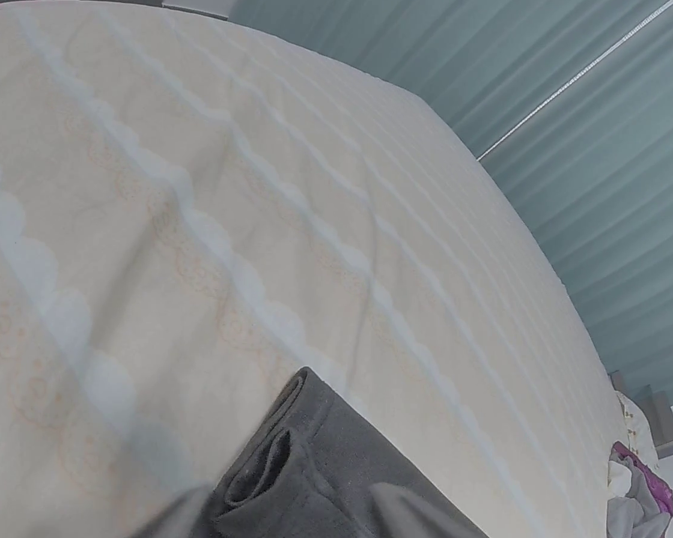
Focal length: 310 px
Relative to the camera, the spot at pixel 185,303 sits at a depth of 11.5 cm.
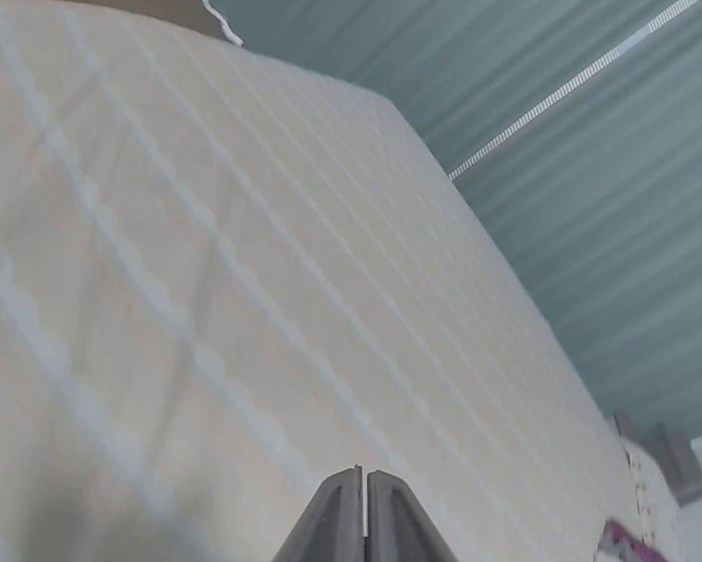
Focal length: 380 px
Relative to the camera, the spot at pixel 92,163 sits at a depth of 23.2 cm.
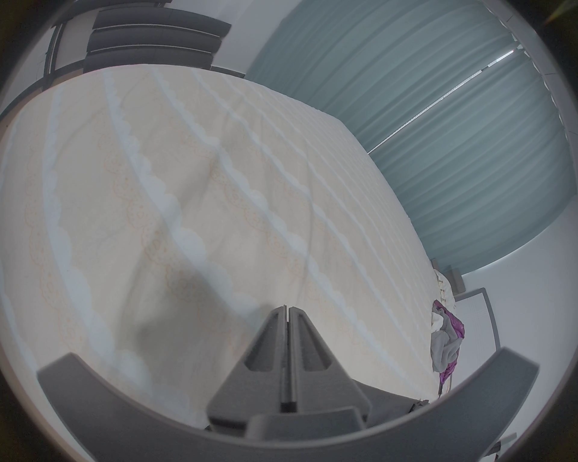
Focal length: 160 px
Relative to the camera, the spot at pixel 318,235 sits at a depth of 18.5 cm.
